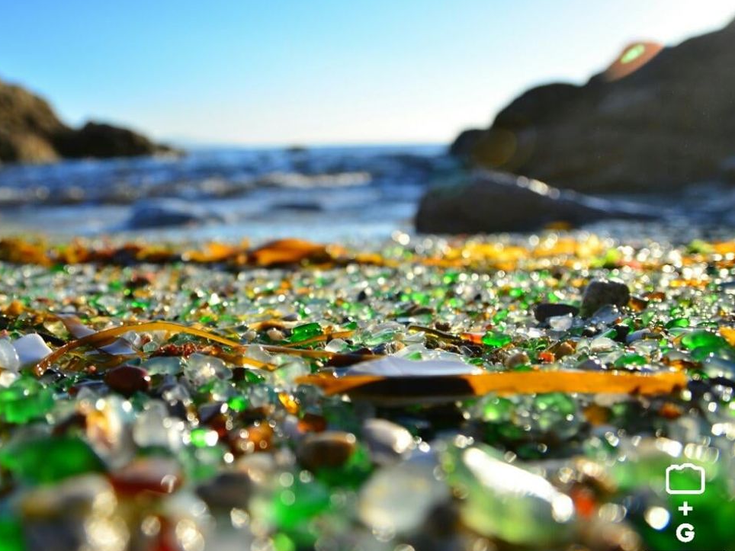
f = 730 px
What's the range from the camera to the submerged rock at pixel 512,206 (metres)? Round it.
2.4 meters
